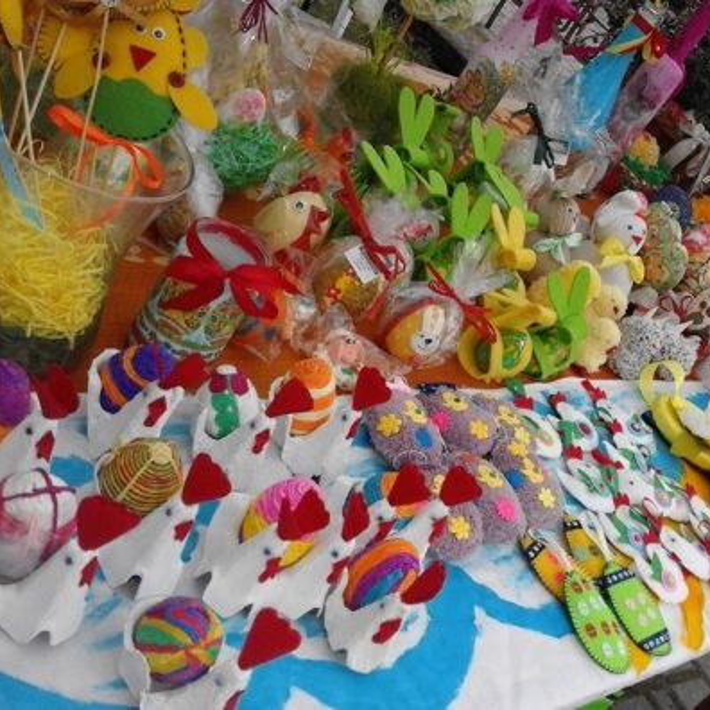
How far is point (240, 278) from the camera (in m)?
0.753
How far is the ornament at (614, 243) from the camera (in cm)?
124.9
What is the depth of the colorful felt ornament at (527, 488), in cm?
83.6
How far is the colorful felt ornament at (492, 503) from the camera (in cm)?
78.9
